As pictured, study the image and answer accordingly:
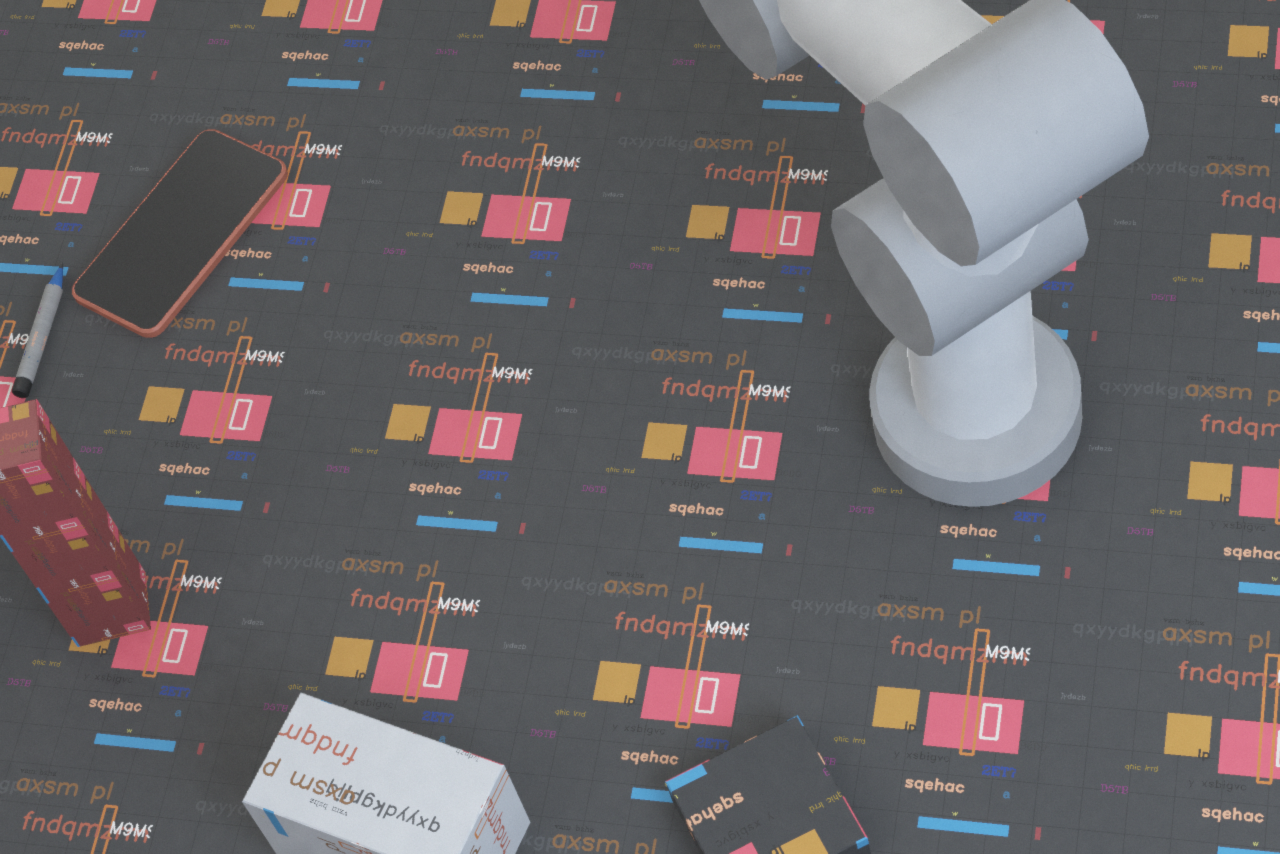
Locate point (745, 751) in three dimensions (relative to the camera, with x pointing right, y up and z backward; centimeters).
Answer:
(5.6, -17.1, -151.4)

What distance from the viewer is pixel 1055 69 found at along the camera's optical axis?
1.29 metres

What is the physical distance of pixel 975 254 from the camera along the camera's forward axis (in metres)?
1.31

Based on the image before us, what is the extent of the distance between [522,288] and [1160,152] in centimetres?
38.9

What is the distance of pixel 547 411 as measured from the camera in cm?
167.6

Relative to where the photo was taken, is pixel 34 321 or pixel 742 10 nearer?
pixel 742 10

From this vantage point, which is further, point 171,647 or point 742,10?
point 171,647

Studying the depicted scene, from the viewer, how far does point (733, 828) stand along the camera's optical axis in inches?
58.77

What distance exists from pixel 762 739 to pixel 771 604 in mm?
98

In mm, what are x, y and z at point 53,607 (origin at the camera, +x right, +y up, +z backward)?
(-327, -101, -1600)

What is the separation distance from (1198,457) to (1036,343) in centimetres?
11.0

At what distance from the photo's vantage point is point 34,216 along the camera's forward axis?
1811 millimetres

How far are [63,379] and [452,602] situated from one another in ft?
0.99

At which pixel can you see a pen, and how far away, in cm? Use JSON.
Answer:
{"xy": [38, 336], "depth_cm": 174.9}

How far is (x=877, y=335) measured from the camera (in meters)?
1.67

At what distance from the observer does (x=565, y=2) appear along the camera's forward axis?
183.6 centimetres

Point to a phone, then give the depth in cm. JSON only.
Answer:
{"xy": [179, 233], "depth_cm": 177.6}

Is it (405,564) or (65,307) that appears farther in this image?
(65,307)

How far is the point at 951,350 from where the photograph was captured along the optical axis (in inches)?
59.30
